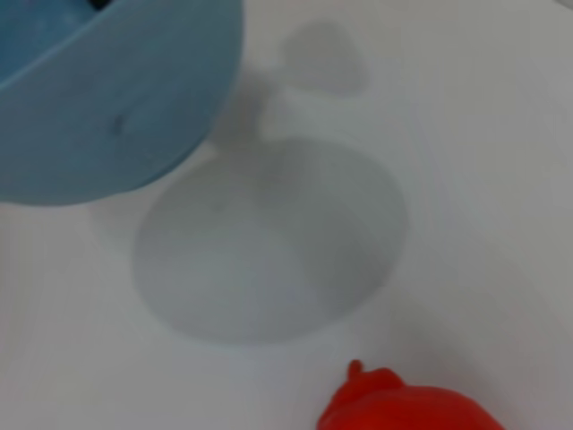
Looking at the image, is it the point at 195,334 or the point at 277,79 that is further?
the point at 277,79

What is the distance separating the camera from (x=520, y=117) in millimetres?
325

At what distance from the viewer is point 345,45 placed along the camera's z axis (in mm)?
400

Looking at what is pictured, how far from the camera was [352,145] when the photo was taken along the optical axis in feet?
1.082

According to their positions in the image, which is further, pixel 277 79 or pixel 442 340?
pixel 277 79

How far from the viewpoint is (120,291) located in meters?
0.283

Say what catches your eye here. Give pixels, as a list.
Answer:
- bowl (117, 98)

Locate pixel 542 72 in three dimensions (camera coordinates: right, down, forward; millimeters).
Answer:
(159, -92, 350)

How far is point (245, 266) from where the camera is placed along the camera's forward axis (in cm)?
28.2

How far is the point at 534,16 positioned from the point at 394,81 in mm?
119

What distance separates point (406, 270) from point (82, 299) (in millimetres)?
167

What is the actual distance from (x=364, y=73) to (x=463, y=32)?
0.080 meters

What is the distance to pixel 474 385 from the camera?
0.226 meters

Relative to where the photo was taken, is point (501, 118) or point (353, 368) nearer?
point (353, 368)

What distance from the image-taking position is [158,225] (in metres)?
0.310

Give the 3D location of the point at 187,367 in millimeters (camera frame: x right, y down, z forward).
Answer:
(-48, 69, 249)

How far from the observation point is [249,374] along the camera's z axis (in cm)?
24.2

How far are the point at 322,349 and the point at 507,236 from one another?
0.357 feet
